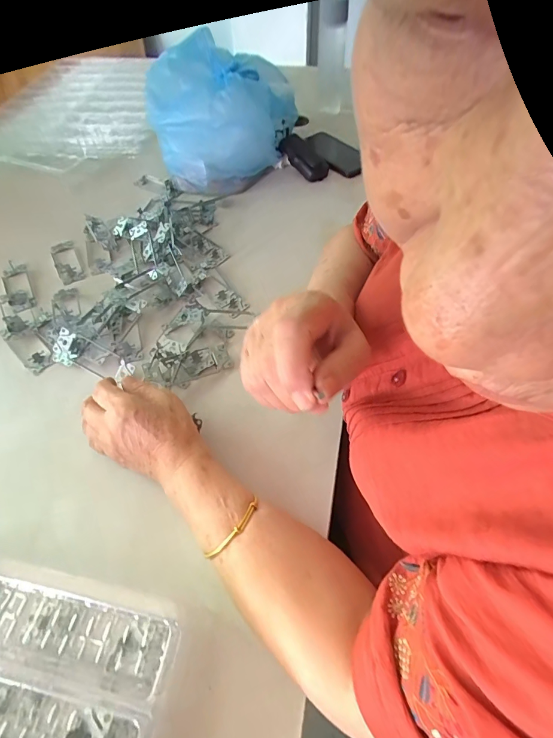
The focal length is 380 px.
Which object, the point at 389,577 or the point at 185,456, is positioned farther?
the point at 185,456

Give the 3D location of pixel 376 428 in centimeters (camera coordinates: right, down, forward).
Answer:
(7.2, 4.3, 27.7)

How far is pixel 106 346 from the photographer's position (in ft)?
1.641

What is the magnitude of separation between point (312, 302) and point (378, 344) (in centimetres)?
10.0

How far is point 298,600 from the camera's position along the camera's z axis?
289 mm

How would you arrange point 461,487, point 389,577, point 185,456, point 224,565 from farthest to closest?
1. point 185,456
2. point 224,565
3. point 389,577
4. point 461,487

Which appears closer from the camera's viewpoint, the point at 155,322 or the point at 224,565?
the point at 224,565

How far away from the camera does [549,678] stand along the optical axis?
0.157m

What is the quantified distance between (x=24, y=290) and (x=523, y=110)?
812mm

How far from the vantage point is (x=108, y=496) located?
0.417 m

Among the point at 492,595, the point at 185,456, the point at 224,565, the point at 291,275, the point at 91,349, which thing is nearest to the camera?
the point at 492,595

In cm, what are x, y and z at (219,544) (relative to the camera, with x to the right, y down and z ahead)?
(-4.7, 14.7, 32.2)

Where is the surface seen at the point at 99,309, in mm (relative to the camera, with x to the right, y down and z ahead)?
(-243, -81, 529)

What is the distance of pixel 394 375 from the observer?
311 millimetres

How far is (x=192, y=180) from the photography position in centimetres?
69.4

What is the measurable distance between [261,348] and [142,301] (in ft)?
1.067

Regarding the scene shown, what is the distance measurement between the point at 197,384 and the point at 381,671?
0.334 metres

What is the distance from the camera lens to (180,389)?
474 millimetres

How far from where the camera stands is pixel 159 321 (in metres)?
0.536

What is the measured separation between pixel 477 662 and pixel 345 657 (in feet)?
0.346

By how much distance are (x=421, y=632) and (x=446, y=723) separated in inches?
1.54

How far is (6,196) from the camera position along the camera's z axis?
798mm

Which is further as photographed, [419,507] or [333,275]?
[333,275]
